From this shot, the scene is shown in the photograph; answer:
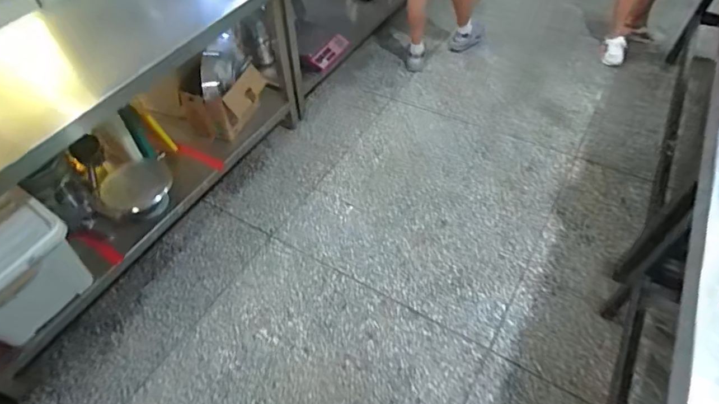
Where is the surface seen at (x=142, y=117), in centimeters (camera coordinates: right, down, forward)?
(-88.6, -34.3, 168.9)

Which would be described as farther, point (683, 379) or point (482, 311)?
point (482, 311)

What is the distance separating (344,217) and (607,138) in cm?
128.7

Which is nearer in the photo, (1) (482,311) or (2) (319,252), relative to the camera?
(1) (482,311)

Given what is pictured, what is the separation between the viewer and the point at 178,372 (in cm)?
143.8

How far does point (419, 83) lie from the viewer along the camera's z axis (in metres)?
2.454

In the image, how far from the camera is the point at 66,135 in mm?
1220

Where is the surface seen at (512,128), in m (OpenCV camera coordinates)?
(0.742, -0.356, 2.201)

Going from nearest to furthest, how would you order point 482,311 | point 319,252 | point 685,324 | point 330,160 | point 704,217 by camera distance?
point 685,324, point 704,217, point 482,311, point 319,252, point 330,160

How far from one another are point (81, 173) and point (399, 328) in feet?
4.448

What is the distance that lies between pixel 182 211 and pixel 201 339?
1.965 feet

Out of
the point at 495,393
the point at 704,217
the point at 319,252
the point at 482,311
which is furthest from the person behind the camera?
the point at 319,252

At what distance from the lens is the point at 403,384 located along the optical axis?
4.728 ft

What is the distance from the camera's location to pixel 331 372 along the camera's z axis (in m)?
1.469

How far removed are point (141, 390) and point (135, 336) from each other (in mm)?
211

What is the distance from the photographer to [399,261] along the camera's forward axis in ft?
5.728

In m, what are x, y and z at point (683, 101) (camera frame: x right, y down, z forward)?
(1.397, -0.433, 2.015)

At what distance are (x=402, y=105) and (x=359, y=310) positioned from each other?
1.197 metres

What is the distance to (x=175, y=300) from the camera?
5.327 feet

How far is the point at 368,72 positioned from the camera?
2505mm

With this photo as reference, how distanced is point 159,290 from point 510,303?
135.3 cm

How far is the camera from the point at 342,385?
56.85 inches

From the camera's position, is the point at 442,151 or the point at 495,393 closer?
the point at 495,393
